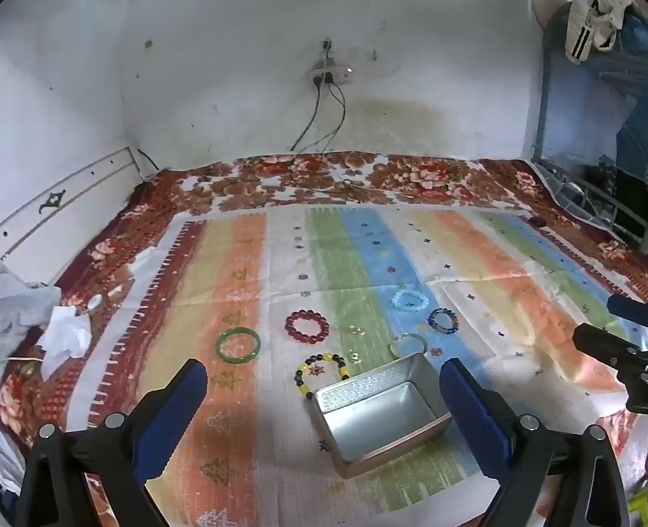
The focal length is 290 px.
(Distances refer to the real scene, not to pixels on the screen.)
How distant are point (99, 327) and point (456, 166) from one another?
1394 millimetres

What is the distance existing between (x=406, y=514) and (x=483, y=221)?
3.029ft

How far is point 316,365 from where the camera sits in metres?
0.402

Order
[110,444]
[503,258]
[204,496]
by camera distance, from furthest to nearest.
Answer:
[503,258] > [204,496] > [110,444]

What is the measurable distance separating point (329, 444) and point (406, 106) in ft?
4.399

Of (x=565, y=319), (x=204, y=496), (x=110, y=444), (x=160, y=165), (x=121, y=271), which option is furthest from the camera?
(x=160, y=165)

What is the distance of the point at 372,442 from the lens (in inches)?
11.44

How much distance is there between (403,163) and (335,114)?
1.233ft

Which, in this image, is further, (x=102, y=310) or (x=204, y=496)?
(x=102, y=310)

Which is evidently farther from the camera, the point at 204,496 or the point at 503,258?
the point at 503,258

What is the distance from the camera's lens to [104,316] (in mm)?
453

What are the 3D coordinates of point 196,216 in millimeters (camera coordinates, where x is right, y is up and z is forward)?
(-425, 162, 875)

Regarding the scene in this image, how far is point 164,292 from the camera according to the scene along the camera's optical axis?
0.544m

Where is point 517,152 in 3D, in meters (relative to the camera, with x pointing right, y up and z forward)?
(1.089, 0.648, 1.255)

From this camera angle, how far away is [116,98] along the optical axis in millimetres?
912

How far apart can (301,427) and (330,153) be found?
1.152m

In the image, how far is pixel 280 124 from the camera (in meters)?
1.169

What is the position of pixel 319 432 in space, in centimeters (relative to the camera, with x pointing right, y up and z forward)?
(-0.5, -20.8, 30.7)

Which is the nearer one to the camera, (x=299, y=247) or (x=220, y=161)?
(x=299, y=247)

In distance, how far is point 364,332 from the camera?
45.9 cm

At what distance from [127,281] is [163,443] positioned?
0.657m

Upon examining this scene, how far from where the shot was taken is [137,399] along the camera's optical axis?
313 millimetres

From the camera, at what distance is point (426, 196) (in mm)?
1041
